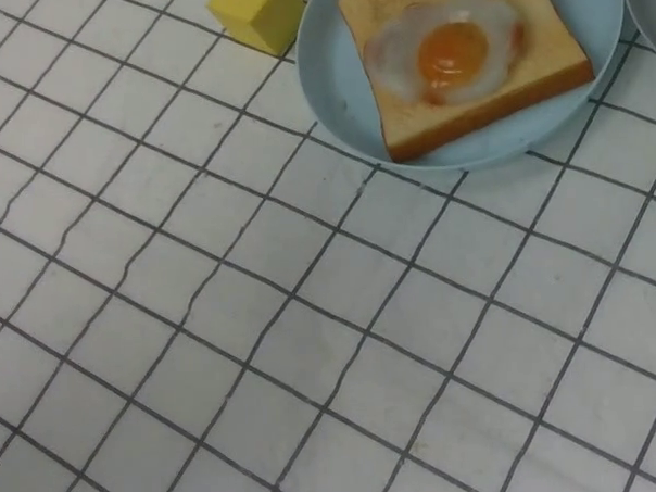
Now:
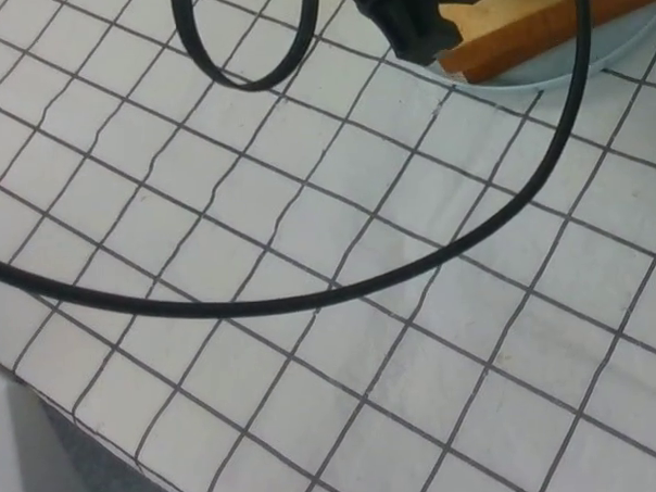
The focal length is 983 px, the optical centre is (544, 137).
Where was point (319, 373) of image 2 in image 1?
[229, 460]
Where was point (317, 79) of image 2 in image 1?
[239, 154]
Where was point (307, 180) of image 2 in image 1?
[224, 258]
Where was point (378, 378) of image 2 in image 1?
[290, 467]
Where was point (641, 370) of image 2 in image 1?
[560, 459]
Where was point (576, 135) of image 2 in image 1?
[499, 216]
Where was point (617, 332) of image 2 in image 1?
[536, 419]
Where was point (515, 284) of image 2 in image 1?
[435, 368]
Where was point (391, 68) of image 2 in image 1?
[316, 145]
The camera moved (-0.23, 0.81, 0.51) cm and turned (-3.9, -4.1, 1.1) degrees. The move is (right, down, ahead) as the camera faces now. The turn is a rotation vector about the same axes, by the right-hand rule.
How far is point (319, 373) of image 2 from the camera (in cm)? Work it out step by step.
Same point in image 1: (229, 460)
Lens distortion: small
With the camera's turn undone = (229, 460) rotated by (3.9, 4.1, -1.1) degrees = (316, 387)
Disparity in y = 387 - 373 = 14 px
Pixels from centre = 387 - 137 = 250 px
Depth = (focal length * move down - pixels from centre * move ahead) / disparity = (983 * 0.81 - 250 * 0.51) / 14 = (796.23 - 127.5) / 14 = 668.73 / 14 = 47.8 cm
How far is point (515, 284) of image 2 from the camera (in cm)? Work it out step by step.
Same point in image 1: (435, 368)
Lens distortion: small
With the camera's turn undone = (435, 368) rotated by (3.9, 4.1, -1.1) degrees = (511, 299)
Disparity in y = 299 - 284 = 15 px
Pixels from centre = 299 - 137 = 162 px
Depth = (focal length * move down - pixels from centre * move ahead) / disparity = (983 * 0.81 - 162 * 0.51) / 15 = (796.23 - 82.62) / 15 = 713.61 / 15 = 47.6 cm
